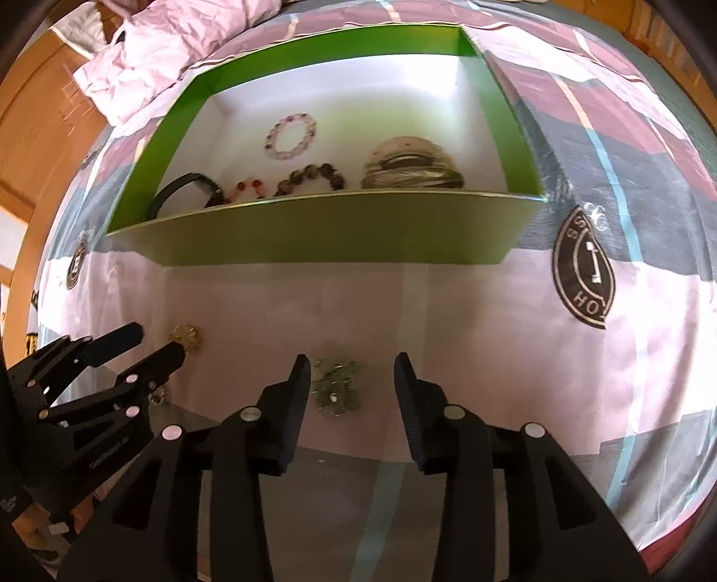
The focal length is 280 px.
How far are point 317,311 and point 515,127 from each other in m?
0.155

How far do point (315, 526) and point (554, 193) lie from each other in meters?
0.278

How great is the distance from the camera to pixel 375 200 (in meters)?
0.106

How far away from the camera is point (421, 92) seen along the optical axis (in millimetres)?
209

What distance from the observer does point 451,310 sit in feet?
0.504

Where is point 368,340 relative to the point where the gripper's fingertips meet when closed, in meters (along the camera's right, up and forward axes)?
(0.007, 0.008, 0.029)

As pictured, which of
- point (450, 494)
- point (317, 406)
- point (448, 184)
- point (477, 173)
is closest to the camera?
point (450, 494)

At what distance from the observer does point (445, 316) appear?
6.03 inches

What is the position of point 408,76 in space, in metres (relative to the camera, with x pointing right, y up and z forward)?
(0.053, 0.211, 0.206)

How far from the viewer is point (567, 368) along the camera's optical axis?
0.126 metres

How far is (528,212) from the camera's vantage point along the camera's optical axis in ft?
0.319

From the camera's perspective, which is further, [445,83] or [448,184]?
[445,83]

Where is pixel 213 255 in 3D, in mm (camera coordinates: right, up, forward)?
(-99, 26, 176)

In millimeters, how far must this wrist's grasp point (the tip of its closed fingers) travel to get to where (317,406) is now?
45

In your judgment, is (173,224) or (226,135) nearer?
(173,224)

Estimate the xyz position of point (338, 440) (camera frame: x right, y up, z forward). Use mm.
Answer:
(-9, -87, 144)

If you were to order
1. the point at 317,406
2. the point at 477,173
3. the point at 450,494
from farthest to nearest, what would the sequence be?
the point at 477,173 > the point at 317,406 > the point at 450,494

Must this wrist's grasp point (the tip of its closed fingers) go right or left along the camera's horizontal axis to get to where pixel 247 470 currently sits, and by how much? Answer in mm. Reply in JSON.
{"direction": "left", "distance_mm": 27}

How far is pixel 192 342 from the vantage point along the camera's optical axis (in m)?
0.179

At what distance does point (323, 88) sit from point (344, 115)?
0.179ft

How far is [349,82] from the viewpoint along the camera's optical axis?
8.60 inches

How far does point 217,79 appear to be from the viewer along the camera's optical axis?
0.203 m

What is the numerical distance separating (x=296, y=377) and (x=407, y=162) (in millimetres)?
132

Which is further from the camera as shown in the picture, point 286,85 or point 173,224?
point 286,85

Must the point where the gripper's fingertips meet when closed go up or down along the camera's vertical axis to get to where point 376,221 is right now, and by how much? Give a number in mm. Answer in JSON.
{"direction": "up", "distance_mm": 69}

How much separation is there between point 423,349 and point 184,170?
0.879 feet

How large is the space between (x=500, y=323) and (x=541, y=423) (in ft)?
0.224
